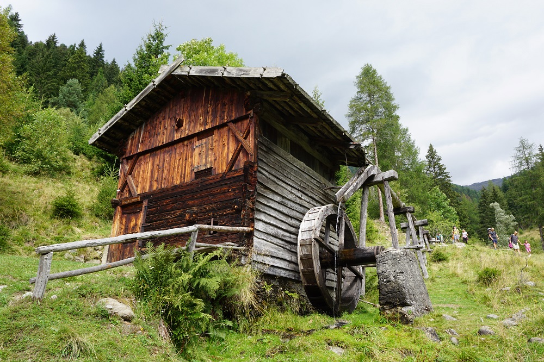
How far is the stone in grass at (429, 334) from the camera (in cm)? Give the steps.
Opposite edges: (426, 327), (438, 342)
Physical size ≈ 30.9 cm
Apparent size = √((438 − 426)² + (342 − 327)²) = 19 px
Focal length ≈ 360 px
Distance from the camera = focal length × physical size ÷ apparent size = 360 × 30.9 ÷ 19 = 585.5 cm
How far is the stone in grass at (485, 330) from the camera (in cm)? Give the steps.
Opposite edges: (477, 333), (495, 332)
Physical size ≈ 27.8 cm
Apparent size = √((495 − 477)² + (333 − 332)²) = 18 px
Distance from the camera = focal length × physical size ÷ apparent size = 360 × 27.8 ÷ 18 = 556.0 cm
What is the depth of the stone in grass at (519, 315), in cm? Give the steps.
Opposite edges: (512, 320), (529, 309)
Physical size ≈ 37.9 cm
Apparent size = √((529 − 512)² + (320 − 309)²) = 20 px
Distance from the camera = focal length × physical size ÷ apparent size = 360 × 37.9 ÷ 20 = 682.2 cm
